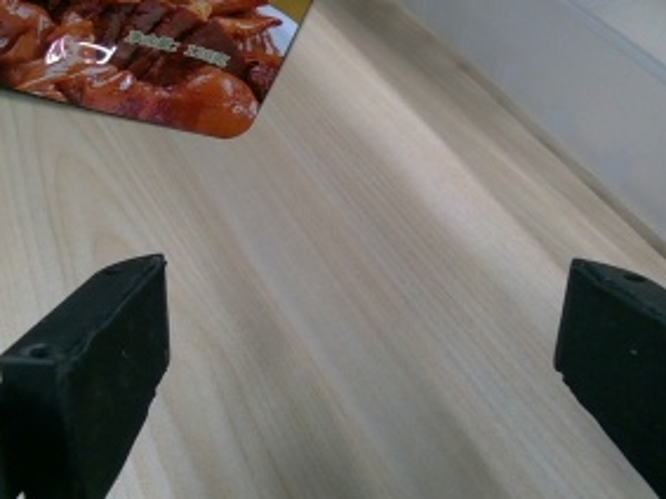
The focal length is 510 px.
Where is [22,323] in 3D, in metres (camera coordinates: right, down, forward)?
(-0.092, 0.022, 0.147)

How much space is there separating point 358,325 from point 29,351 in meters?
0.097

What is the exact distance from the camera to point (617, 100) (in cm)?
14.3

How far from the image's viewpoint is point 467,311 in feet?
0.486

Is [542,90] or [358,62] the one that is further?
[358,62]

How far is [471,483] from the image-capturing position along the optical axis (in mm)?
124

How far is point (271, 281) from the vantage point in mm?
154

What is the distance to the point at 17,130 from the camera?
0.621ft

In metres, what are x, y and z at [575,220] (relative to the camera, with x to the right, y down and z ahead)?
(0.077, -0.009, 0.166)

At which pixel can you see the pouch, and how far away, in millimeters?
(132, 43), 202 millimeters

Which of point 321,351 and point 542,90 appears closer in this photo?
point 321,351

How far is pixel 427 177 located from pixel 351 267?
0.044 m

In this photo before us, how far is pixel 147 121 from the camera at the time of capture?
190 mm

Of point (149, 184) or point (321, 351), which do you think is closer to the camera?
point (321, 351)

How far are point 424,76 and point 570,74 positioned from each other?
0.062 m

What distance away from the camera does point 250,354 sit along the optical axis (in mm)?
141

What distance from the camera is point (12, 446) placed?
6.0 centimetres

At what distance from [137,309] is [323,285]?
0.265 feet
